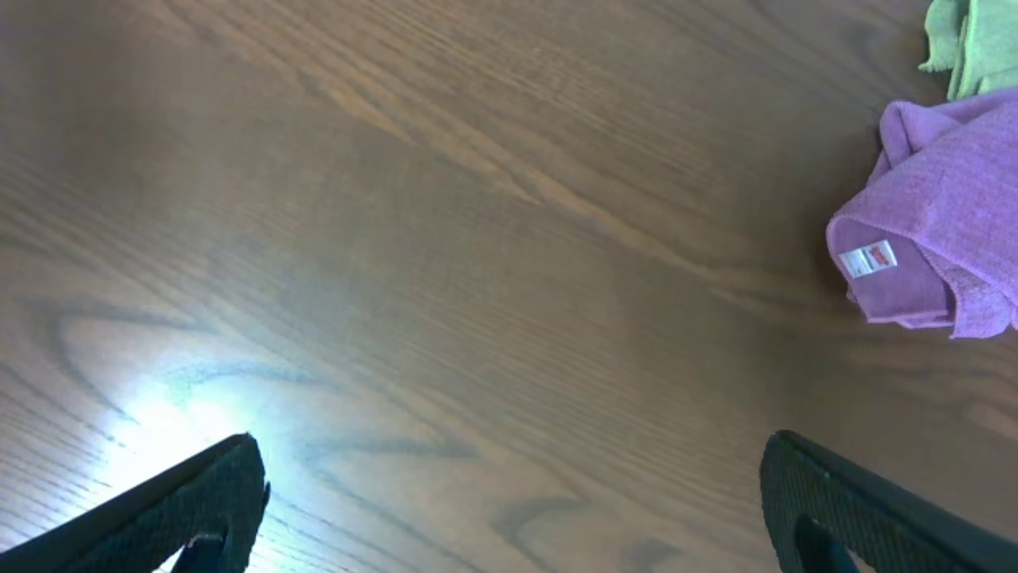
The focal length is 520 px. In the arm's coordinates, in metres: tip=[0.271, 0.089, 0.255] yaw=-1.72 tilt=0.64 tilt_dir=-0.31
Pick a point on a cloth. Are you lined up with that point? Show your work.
Cloth: at (934, 206)
Going straight down, the gripper lands at: (458, 412)
Offset right in the picture ~ 0.323 m
Offset up in the picture ~ 0.142 m
Picture right, in the arm's axes = (cos(yaw), sin(yaw)) = (cos(-1.72), sin(-1.72)) = (-0.149, -0.989)
Picture up, in the arm's axes = (-sin(yaw), cos(yaw)) = (0.989, -0.149)
Move = offset right * picture right + offset up * picture up = 0.323 * (-0.149, -0.989) + 0.142 * (0.989, -0.149) = (0.092, -0.341) m
Goal = tip + move = (0.271, 0.089) + (0.092, -0.341) = (0.363, -0.252) m
Length of the move = sqrt(0.092**2 + (-0.341)**2) = 0.353 m
Lined up (within 0.02 m)? 0.353 >= 0.02, so no
